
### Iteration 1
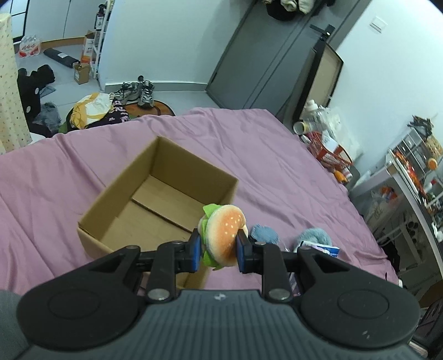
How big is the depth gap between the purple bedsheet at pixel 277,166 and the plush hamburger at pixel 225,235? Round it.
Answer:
Roughly 0.44 m.

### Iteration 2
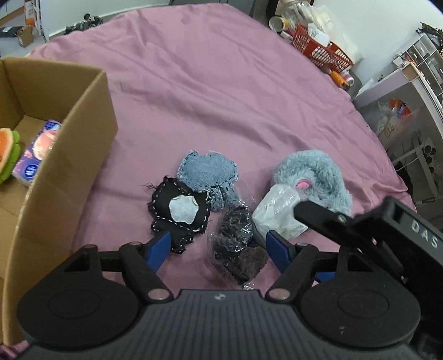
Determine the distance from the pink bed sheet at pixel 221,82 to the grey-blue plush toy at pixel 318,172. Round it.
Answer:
~0.19 m
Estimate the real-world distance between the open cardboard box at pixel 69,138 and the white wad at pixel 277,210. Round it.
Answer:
Around 0.16 m, point to point.
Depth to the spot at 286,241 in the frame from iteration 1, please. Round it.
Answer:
Depth: 0.41 m.
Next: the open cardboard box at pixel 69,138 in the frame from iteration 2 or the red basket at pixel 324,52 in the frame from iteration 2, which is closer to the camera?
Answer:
The open cardboard box, by the look of it.
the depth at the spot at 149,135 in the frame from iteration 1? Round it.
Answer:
Around 0.44 m.
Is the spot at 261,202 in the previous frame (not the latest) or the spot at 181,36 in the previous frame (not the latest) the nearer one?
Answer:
Closer: the spot at 261,202 in the previous frame (not the latest)
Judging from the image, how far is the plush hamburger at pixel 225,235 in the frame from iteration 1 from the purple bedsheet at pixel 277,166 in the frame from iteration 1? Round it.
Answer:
I get 0.47 m.
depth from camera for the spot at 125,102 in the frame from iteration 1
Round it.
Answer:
I'd estimate 1.15 m.
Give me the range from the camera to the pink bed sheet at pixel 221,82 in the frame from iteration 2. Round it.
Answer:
Close to 0.28 m.
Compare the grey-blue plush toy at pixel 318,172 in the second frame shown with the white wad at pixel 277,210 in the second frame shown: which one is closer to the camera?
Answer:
The white wad is closer.
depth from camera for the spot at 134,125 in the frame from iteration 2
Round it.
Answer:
Close to 0.21 m.
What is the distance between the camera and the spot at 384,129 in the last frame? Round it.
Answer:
It's roughly 0.62 m from the lens.
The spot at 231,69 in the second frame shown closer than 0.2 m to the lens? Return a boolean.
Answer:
false
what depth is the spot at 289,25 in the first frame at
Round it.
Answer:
Depth: 1.00 m.
